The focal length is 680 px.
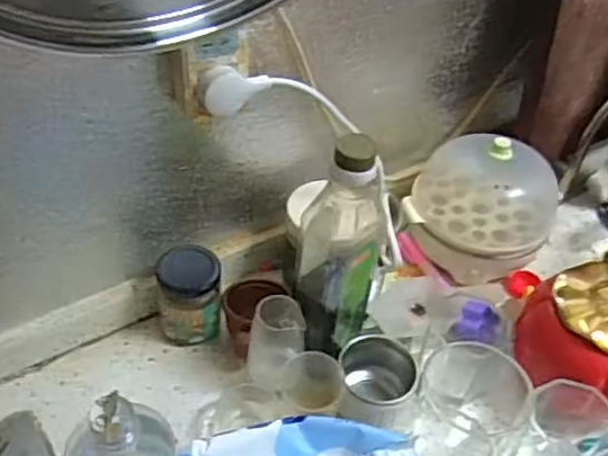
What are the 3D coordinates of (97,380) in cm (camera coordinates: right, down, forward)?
(-18.8, 13.8, 60.5)

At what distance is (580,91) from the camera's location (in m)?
0.757

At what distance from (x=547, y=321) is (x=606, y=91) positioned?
325mm

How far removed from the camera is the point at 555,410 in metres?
0.606

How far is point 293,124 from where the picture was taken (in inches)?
25.16

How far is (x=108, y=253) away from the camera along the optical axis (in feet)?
1.992

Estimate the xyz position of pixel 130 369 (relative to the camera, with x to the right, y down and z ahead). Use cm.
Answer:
(-16.1, 13.1, 61.5)

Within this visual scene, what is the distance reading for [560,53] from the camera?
695 mm

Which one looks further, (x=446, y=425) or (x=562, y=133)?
(x=562, y=133)

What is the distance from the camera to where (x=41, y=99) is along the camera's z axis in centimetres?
47.8

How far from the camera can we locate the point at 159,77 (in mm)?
520

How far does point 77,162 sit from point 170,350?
0.677 ft

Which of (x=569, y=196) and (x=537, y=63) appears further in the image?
(x=569, y=196)

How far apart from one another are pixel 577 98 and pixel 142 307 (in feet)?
1.698

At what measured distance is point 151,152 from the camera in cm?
56.2

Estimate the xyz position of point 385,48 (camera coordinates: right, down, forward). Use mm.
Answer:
(78, -172, 658)

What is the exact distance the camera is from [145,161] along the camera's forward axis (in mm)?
565

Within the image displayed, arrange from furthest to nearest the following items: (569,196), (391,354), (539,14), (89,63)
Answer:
1. (569,196)
2. (539,14)
3. (391,354)
4. (89,63)

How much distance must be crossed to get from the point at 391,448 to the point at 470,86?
420 millimetres

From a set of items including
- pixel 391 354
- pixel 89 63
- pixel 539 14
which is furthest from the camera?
pixel 539 14

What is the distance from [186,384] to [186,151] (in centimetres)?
21.2

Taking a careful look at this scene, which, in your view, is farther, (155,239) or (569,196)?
(569,196)

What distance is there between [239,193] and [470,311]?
0.249 metres
